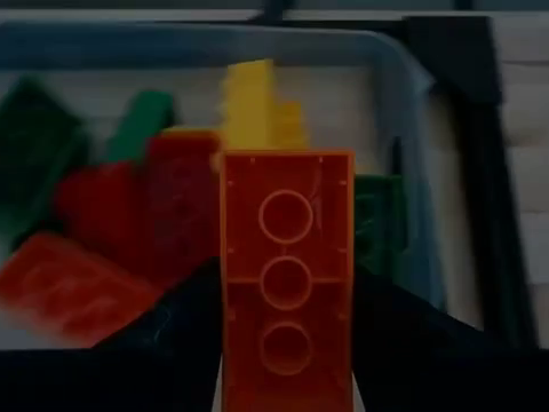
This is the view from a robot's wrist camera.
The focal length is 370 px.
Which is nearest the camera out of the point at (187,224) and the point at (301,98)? Measured from the camera, the closer of the point at (187,224) and the point at (301,98) is the point at (187,224).
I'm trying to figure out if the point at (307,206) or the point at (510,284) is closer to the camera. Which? In the comparison between the point at (307,206) and the point at (510,284), the closer to the camera is the point at (307,206).
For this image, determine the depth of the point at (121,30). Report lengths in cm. Measured from the camera, the point at (121,30) is 20.8 cm away.
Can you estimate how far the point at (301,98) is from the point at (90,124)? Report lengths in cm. The distance separating the point at (90,124) and the point at (301,98) is roughly 13.5 cm.
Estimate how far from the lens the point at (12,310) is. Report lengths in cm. The picture puts the point at (12,310) at a depth of 13.8 cm.
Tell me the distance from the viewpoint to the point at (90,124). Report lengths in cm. The depth at the point at (90,124) is 22.3 cm.
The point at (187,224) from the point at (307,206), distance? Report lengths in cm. The estimated distance from the point at (307,206) to the point at (187,224) is 8.0 cm.
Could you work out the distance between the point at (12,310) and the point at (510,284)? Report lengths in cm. The point at (12,310) and the point at (510,284) sit about 26.5 cm from each other.
